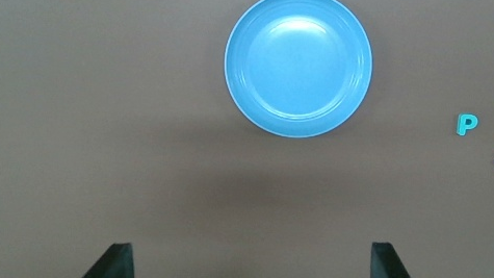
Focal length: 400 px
For the TCP to aim directly at the blue plate near column 297, row 53, the required in-plane correction is 4 centimetres to the right and 9 centimetres up.
The blue plate near column 297, row 53 lies ahead of the gripper tips, along the gripper axis, by 40 centimetres.
